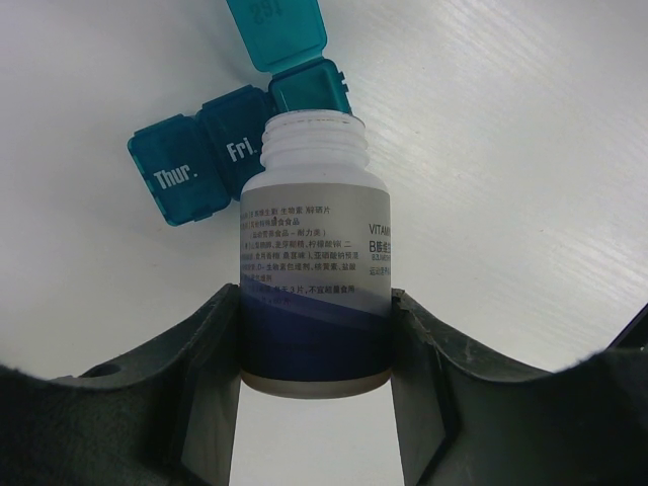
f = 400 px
### Is it the case that point (392, 79) is closer to the camera than point (21, 317)? (yes/no)
yes

### Is it the case that point (228, 275) is closer to the camera than point (405, 64)? (yes/no)
no

### Could you work out the distance between point (228, 275) and point (28, 108)?
I'd say 11.1 centimeters.

### Compute the norm of the vector from point (415, 141) to point (392, 79).
~2.9 centimeters

